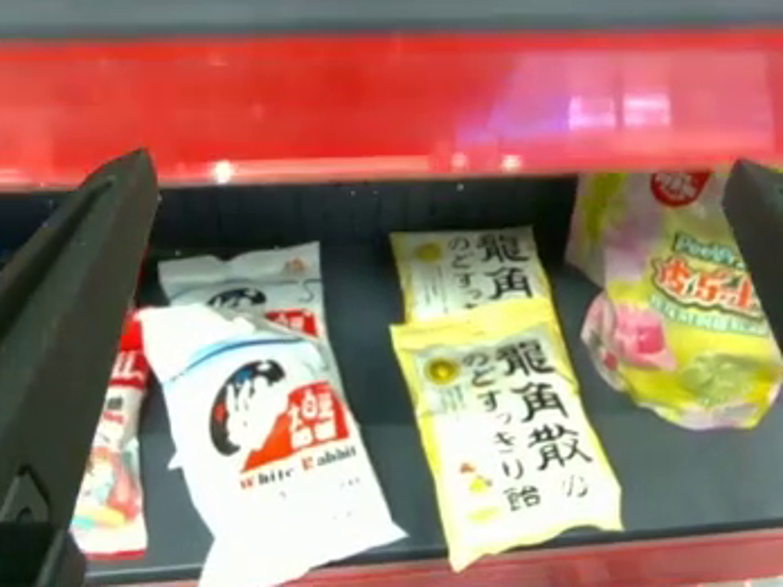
(1) Looking at the snack bags, how wide is it?
Solution: 11.9 cm.
(2) distance camera the snack bags
Solution: 54.4 cm.
(3) Please, the length of the snack bags?
Solution: 18.0 cm.
